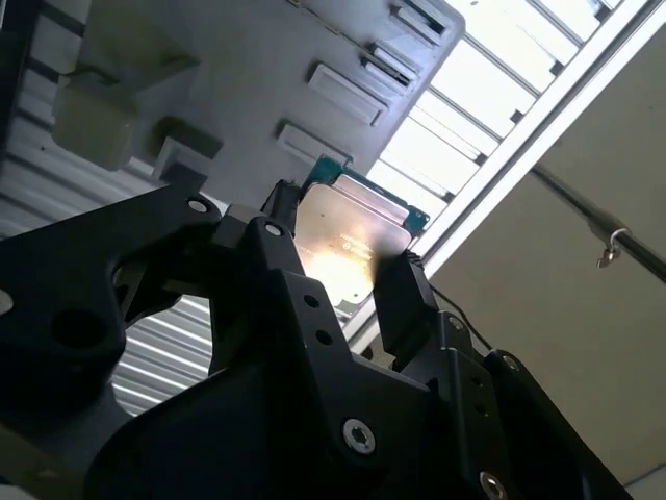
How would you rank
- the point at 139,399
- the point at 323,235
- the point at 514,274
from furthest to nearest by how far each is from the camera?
the point at 514,274 → the point at 139,399 → the point at 323,235

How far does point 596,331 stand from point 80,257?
179.3cm

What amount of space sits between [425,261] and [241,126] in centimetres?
19.9

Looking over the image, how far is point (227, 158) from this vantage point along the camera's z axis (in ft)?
1.046

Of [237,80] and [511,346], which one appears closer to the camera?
[237,80]

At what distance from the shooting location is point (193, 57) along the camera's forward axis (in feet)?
0.922

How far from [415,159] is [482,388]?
263mm

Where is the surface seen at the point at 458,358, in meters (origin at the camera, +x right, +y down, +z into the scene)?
(0.029, 0.025, 0.094)

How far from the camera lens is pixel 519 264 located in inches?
53.24

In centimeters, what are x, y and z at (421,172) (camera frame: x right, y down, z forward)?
(7.3, -6.3, 33.5)

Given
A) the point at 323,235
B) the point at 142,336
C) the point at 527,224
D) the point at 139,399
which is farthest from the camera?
the point at 527,224

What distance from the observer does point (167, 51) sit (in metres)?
0.279

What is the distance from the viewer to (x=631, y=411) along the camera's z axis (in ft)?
5.844

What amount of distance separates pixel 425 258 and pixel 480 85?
0.502 feet

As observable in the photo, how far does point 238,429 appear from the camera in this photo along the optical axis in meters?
0.064

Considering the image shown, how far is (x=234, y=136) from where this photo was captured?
1.016ft

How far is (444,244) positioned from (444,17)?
0.604ft

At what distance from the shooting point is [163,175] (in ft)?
0.966

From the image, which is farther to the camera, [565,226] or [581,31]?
[565,226]

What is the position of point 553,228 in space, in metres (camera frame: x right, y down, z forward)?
(0.692, -0.065, 1.282)

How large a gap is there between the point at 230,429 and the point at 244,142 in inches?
10.88

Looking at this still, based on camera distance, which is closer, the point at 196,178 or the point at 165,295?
the point at 165,295

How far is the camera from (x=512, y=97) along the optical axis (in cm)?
30.6
